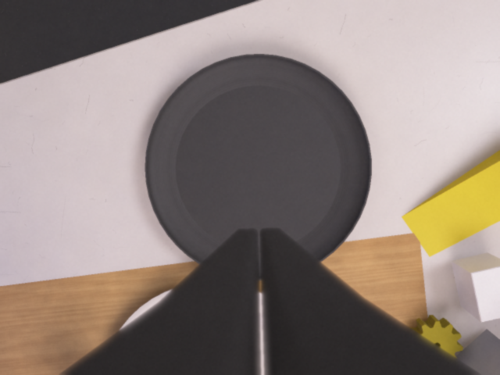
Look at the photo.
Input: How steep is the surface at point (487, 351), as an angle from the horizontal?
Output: 90°
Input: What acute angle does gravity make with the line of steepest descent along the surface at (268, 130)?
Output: 90°
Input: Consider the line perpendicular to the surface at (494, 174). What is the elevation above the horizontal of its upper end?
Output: 76°
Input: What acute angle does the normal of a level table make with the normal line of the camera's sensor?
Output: 6°
